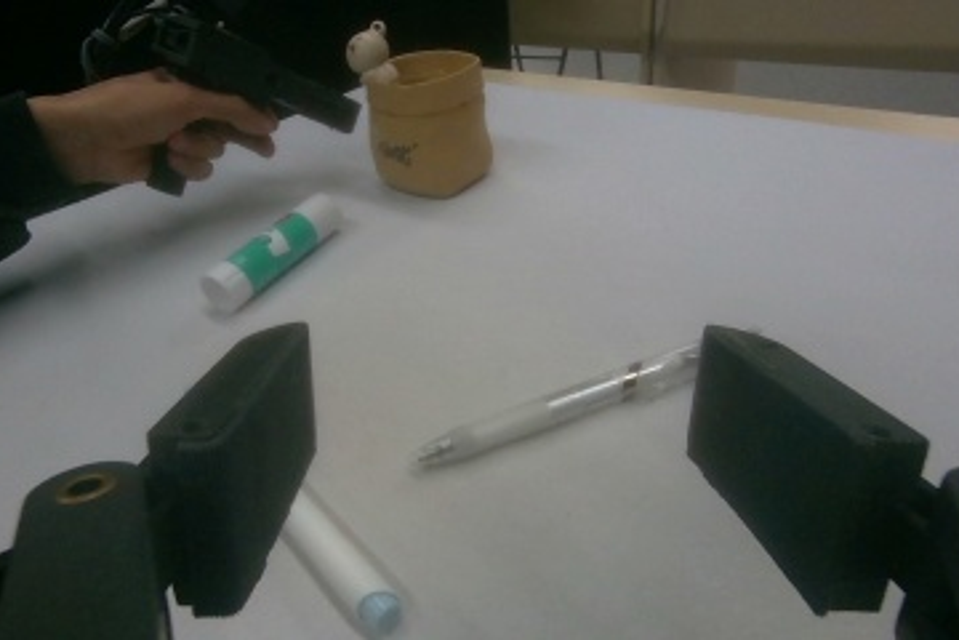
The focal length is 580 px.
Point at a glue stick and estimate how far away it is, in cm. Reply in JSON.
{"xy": [267, 257], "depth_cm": 32.8}
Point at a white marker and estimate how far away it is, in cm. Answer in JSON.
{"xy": [331, 553], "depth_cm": 18.6}
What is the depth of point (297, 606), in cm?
18.0
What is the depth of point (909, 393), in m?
0.210
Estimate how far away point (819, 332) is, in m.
0.241
